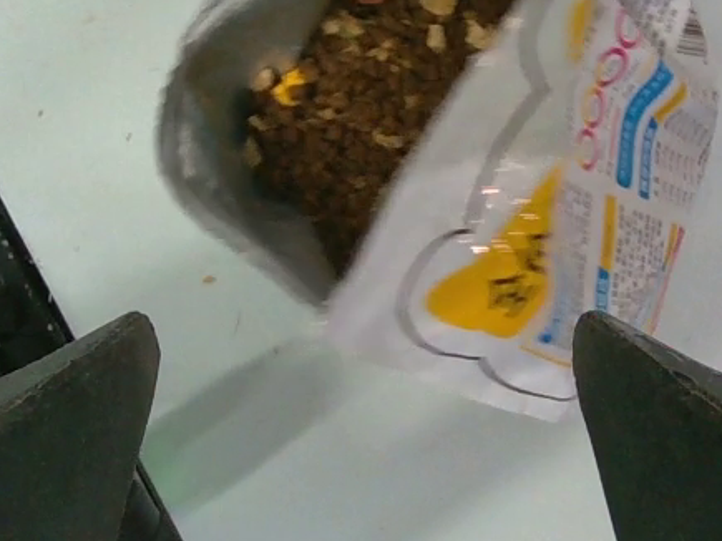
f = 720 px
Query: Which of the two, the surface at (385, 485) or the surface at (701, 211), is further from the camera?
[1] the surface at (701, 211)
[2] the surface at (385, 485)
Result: 1
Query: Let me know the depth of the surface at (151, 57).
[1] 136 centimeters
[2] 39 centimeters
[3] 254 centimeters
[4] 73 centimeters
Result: 2
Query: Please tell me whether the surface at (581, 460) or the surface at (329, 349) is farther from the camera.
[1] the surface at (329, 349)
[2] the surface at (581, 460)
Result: 2
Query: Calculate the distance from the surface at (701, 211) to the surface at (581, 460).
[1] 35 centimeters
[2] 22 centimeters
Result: 2
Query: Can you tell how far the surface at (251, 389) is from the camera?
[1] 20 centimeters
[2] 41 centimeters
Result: 2
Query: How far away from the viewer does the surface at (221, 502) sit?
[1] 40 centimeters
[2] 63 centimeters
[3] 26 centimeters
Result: 1
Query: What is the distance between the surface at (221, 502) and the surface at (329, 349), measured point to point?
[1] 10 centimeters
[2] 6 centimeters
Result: 1
